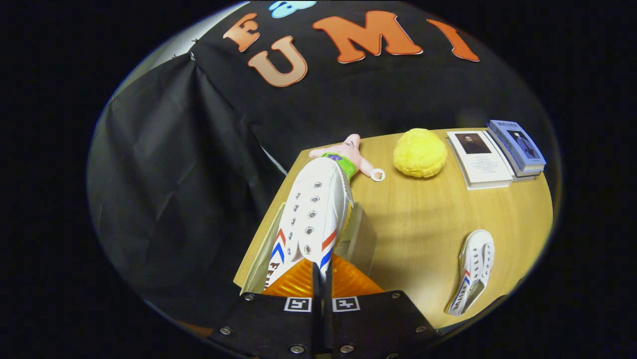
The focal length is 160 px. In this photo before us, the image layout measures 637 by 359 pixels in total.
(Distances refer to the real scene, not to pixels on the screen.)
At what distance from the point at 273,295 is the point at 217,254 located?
0.699m

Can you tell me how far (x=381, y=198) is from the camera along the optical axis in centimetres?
44.8

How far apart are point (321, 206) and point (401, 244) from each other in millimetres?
300

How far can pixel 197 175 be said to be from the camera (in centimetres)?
55.0

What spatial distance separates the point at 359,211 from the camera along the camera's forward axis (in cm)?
24.1

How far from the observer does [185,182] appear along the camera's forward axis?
0.503m

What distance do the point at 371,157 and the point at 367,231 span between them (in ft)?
1.298

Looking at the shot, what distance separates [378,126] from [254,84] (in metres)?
0.627

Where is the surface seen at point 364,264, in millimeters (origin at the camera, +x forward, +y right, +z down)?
(269, 77, 170)

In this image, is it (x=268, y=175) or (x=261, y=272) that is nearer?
(x=261, y=272)

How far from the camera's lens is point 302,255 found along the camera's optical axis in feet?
0.417

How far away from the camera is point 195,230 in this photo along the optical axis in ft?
1.638

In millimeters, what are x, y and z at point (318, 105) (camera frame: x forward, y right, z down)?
(638, -19, -406)

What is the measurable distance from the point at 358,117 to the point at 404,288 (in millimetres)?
705

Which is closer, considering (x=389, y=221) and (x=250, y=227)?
(x=389, y=221)

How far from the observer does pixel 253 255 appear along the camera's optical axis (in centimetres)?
49.9

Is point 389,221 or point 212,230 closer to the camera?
point 389,221

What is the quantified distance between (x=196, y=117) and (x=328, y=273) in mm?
868

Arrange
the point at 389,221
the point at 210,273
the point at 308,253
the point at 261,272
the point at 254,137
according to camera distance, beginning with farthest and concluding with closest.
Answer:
the point at 254,137 → the point at 210,273 → the point at 389,221 → the point at 261,272 → the point at 308,253

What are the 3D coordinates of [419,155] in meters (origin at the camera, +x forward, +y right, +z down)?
(0.371, 0.253, -0.091)

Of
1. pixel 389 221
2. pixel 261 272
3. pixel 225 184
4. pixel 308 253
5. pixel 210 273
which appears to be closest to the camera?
pixel 308 253

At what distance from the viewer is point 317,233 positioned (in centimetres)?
12.8

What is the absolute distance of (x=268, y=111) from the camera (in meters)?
0.713
